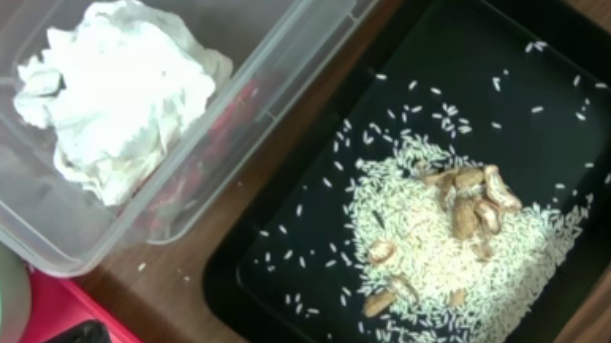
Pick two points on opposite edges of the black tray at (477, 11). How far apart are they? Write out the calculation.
Real size: about 19.5 cm
Opposite edges: (325, 109), (581, 300)
Apparent size = sqrt((581 - 325)^2 + (300 - 109)^2) = 319 px
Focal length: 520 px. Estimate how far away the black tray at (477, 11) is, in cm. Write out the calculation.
Depth = focal length * real size / apparent size = 520 * 19.5 / 319 = 31.8 cm
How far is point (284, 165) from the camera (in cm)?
32.2
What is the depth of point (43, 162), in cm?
33.4
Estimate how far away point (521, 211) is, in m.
0.326
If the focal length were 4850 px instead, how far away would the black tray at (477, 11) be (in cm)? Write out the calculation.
Depth = focal length * real size / apparent size = 4850 * 19.5 / 319 = 296.5 cm
